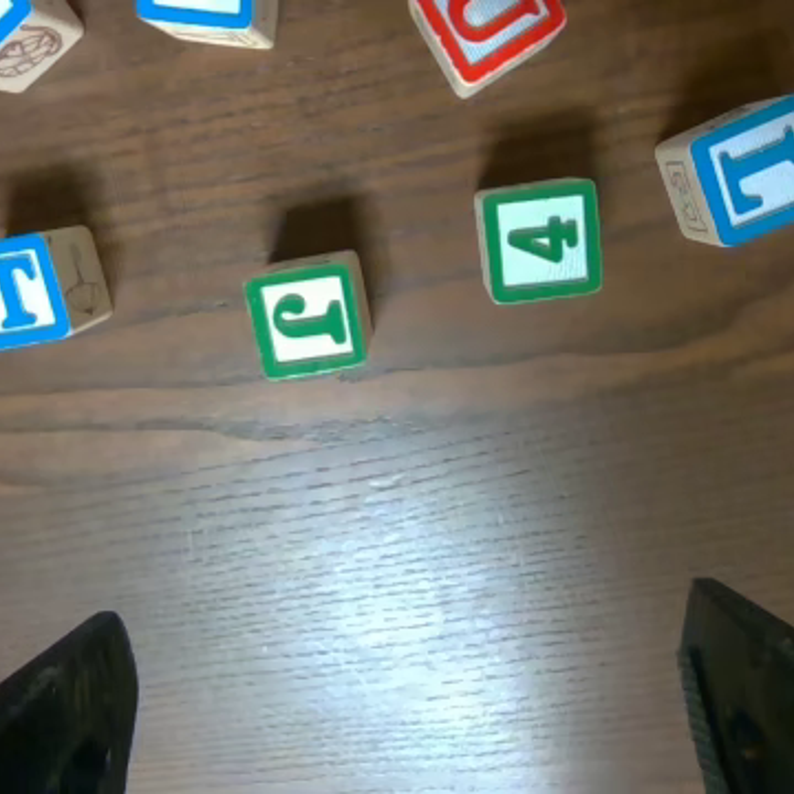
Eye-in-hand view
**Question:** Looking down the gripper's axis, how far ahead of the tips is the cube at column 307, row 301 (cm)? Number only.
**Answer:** 11.9

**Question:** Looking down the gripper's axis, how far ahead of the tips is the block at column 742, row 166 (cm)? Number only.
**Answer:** 11.9

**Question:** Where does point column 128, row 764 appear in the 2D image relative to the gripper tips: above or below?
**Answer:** below

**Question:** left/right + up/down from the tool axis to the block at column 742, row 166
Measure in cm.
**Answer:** right: 9.0; up: 4.9

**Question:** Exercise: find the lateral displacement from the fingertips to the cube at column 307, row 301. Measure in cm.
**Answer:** left: 2.2

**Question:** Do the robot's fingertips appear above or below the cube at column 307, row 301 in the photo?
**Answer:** below

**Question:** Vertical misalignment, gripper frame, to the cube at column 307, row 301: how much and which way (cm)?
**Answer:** up: 1.2

